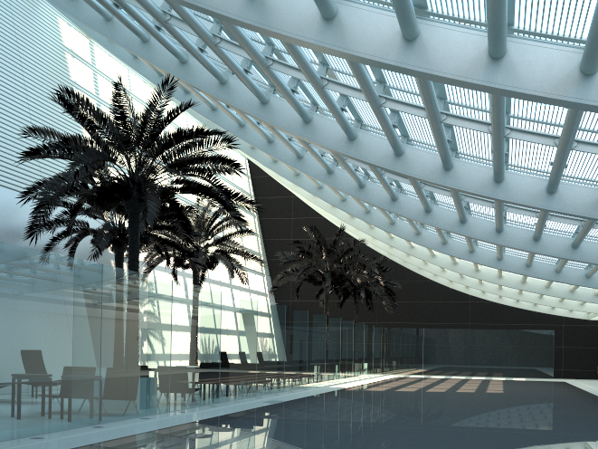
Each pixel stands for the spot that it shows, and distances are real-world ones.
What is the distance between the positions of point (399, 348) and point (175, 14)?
108ft

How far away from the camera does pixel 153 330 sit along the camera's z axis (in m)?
14.9

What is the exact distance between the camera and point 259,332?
2133 cm

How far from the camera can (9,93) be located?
24499 millimetres

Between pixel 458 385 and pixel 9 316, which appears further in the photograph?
pixel 458 385

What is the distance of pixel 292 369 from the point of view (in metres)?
24.6

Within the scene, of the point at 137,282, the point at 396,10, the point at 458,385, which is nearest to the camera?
the point at 396,10

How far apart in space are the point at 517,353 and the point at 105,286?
1306 inches

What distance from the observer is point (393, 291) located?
4400cm

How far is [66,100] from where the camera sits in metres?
17.0

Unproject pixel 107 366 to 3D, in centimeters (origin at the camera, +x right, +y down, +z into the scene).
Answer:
(-322, 237, 1312)

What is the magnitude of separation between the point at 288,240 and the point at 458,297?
35.0ft

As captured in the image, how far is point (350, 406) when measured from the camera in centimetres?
1883

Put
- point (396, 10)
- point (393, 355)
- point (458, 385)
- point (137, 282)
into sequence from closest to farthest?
point (396, 10) < point (137, 282) < point (458, 385) < point (393, 355)

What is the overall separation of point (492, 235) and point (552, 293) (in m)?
12.4

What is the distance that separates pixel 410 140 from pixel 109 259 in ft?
50.6

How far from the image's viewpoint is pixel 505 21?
7.84 meters

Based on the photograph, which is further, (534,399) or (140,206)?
(534,399)

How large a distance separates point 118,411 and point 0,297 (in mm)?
3770

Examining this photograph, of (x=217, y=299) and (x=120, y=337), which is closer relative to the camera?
(x=120, y=337)

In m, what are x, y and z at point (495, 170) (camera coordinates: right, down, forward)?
(3.37, -0.90, 13.77)

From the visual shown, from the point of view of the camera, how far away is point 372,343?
39777mm

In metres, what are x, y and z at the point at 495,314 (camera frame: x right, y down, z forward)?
(11.08, 5.05, 44.04)
